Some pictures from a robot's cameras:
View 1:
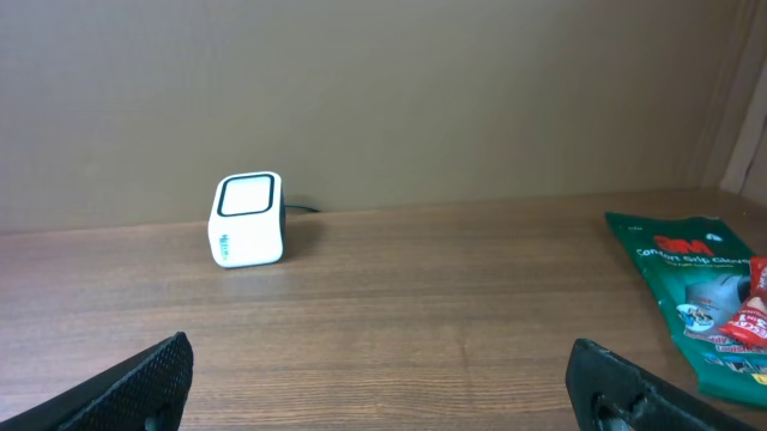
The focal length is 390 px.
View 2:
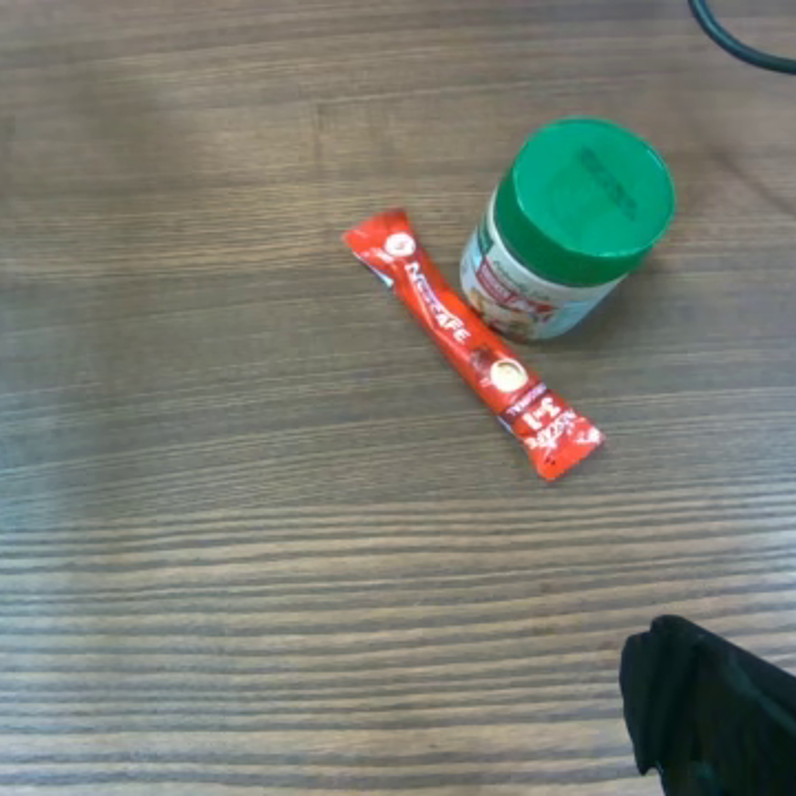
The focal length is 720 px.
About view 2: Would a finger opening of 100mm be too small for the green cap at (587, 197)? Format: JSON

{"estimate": false}

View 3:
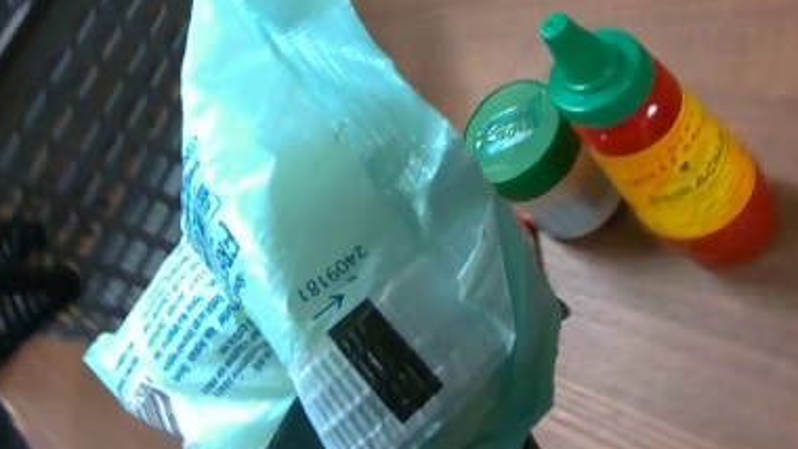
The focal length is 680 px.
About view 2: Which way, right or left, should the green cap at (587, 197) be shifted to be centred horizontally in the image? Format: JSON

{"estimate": "left"}

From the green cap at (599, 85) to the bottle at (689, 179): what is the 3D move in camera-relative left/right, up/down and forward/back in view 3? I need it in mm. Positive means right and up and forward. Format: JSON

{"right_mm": 48, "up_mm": -38, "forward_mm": 31}

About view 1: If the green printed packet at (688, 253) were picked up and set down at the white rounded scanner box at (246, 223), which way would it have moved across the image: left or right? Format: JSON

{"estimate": "left"}

